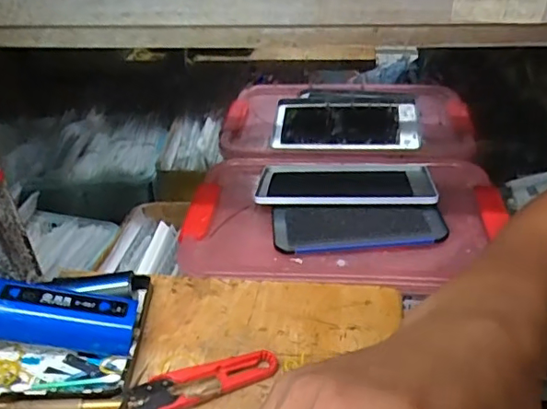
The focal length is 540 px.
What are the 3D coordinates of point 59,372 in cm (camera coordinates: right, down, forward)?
(-14.6, 11.5, 36.6)

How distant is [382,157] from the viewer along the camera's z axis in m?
0.625

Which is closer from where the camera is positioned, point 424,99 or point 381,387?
point 381,387

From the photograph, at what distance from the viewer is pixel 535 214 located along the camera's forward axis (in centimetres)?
30.9

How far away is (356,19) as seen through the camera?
30.9 cm

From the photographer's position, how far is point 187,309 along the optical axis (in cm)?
41.3

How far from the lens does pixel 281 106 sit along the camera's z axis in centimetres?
70.6

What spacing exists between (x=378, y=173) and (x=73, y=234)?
0.359m

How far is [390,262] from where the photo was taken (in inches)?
19.59

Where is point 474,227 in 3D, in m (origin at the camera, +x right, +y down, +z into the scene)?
(0.194, 0.022, 0.521)

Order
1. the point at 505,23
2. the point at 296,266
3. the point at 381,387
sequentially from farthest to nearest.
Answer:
the point at 296,266
the point at 505,23
the point at 381,387

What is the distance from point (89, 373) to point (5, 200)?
0.467ft

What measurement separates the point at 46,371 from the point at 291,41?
273 mm

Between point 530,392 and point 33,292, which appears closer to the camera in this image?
point 530,392

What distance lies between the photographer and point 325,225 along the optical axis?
52.1cm

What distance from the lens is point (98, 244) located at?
628mm

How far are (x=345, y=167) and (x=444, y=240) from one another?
0.154 meters

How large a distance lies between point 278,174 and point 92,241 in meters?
0.232

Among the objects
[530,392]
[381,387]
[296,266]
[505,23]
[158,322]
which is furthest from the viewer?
[296,266]

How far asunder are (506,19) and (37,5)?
0.887 feet

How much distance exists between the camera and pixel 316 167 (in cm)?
61.8

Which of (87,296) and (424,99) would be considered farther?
(424,99)

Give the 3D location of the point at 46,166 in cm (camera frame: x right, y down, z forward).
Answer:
(-31.1, -5.2, 73.9)
